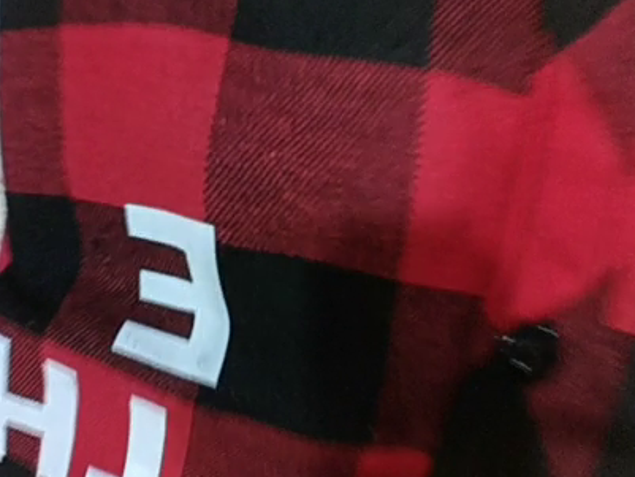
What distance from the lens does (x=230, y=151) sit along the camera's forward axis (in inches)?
4.14

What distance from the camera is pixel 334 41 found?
100mm

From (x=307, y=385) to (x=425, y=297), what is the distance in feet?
0.099

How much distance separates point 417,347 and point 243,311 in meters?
0.037

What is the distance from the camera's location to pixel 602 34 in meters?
0.096

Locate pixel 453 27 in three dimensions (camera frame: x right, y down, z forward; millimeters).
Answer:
(26, -41, 97)

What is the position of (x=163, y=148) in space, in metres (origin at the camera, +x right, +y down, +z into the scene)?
(-0.031, -0.019, 0.108)

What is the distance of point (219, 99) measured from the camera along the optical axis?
0.342 ft

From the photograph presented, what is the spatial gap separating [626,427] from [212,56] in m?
0.113

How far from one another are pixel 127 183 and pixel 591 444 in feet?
0.368

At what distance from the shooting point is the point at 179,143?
107 mm

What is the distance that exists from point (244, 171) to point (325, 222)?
1.9 cm

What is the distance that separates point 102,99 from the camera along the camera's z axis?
107 millimetres

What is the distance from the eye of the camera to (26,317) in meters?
0.116

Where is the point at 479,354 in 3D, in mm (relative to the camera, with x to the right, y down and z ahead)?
(33, 23, 106)

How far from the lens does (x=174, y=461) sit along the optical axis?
110mm

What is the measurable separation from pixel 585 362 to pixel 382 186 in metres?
0.054

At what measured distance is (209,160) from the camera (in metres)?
0.106
